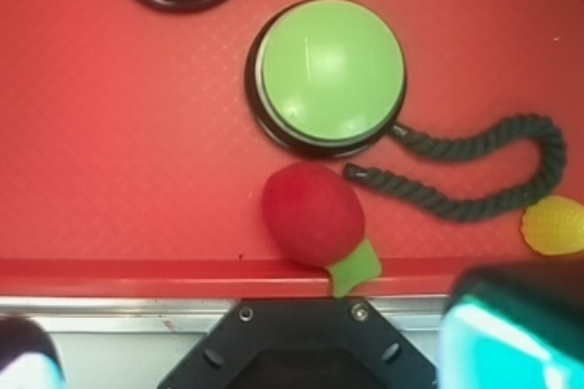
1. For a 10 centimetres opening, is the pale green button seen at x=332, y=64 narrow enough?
yes
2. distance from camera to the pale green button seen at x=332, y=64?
0.256 metres
